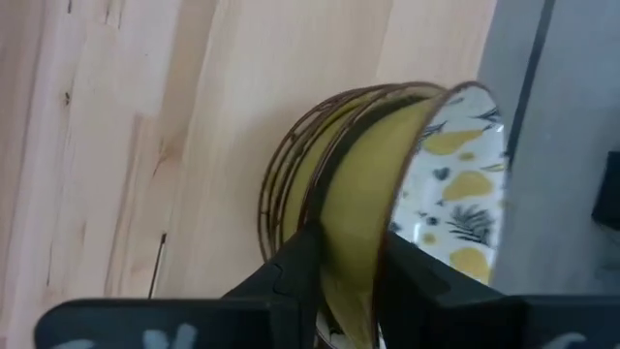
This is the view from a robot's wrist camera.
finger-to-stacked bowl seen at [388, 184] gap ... 33 mm
